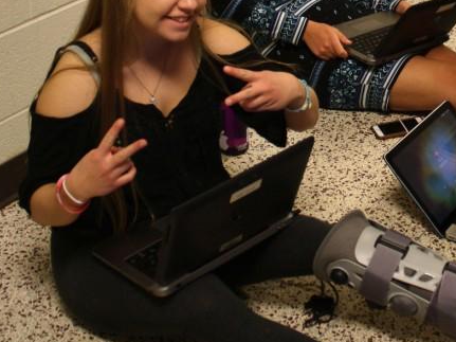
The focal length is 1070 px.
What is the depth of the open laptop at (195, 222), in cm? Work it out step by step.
Opposite edges: (97, 257), (314, 143)
Actual span ≈ 40.5 cm
Span in pixels = sqrt((314 - 97)^2 + (257 - 143)^2) = 245 px
Depth = focal length * actual span / span in pixels = 1070 * 40.5 / 245 = 176.9 cm
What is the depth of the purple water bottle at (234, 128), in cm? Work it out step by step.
Opposite edges: (232, 107), (232, 156)
Actual span ≈ 11.3 cm
Span in pixels = 156 - 107 = 49 px
Depth = focal length * actual span / span in pixels = 1070 * 11.3 / 49 = 246.8 cm
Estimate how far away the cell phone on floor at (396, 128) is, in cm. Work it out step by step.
Opposite edges: (371, 130), (420, 121)
Actual span ≈ 12.0 cm
Span in pixels = sqrt((420 - 371)^2 + (130 - 121)^2) = 50 px
Depth = focal length * actual span / span in pixels = 1070 * 12.0 / 50 = 256.8 cm
